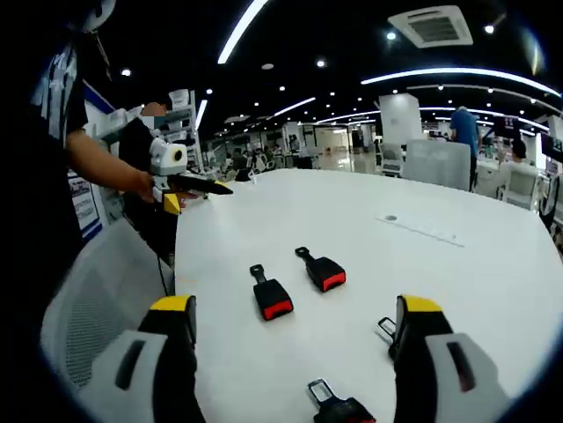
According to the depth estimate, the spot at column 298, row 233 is 549 mm from the camera.
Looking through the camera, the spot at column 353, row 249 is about 410 mm away.
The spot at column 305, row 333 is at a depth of 225 mm.
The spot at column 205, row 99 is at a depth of 3566 mm.
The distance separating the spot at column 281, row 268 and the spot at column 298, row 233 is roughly 175 mm.
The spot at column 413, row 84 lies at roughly 3106 mm from the camera.
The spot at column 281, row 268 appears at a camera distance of 392 mm.
